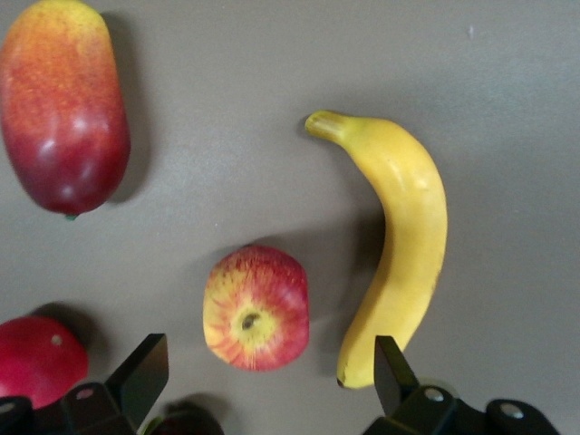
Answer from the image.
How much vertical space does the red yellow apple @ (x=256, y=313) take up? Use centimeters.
6.5
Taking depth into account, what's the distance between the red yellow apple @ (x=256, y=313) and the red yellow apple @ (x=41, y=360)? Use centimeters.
14.4
